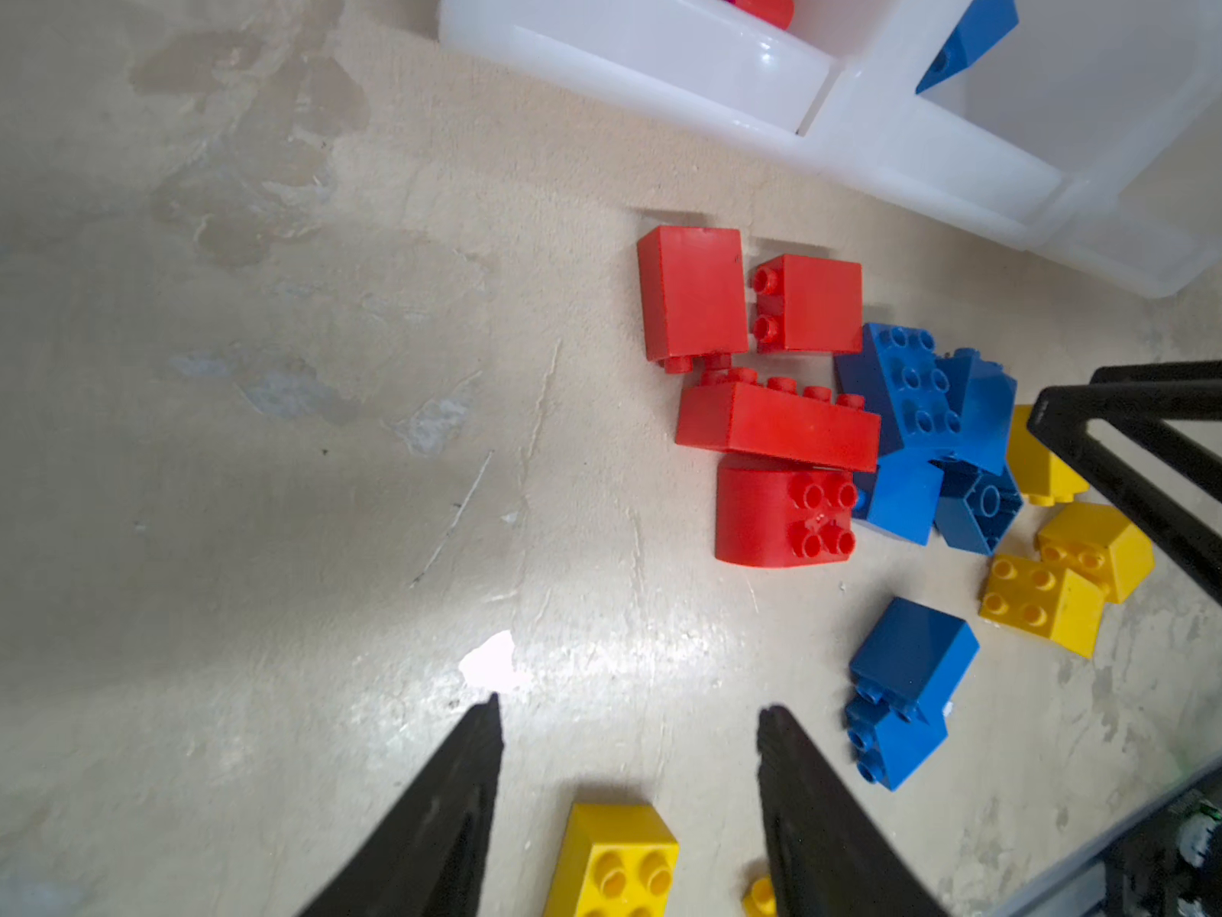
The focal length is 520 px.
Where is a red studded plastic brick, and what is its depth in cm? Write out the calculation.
Pixel: (690, 262)
Opposite edges: (642, 302), (744, 293)
Size in the image = √((744 − 642)² + (302 − 293)²) = 102 px
True size ≈ 3.5 cm
Depth = focal length × true size / size in the image = 520 × 3.5 / 102 = 17.8 cm
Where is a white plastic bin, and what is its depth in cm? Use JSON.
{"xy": [1133, 131], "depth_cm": 18.6}
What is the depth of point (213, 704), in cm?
12.9
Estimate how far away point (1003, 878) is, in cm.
27.4
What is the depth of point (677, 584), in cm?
18.5
